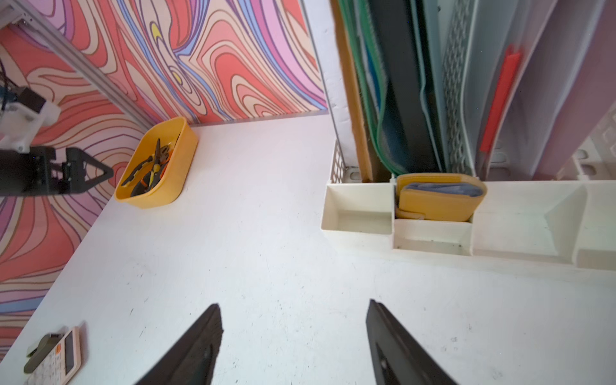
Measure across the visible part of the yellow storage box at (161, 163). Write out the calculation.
True span ≈ 25.1 cm
Opposite edges: (139, 207), (185, 118)
Span in the image = √((185 − 139)² + (207 − 118)²) = 100 px
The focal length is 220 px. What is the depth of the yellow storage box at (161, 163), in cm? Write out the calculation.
Distance = focal length × true span ÷ span in the image = 220 × 25.1 ÷ 100 = 55.2 cm
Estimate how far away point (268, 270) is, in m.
0.36
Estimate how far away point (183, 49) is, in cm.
51.1
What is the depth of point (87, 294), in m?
0.47
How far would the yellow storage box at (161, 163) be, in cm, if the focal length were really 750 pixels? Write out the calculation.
Distance = focal length × true span ÷ span in the image = 750 × 25.1 ÷ 100 = 188.2 cm
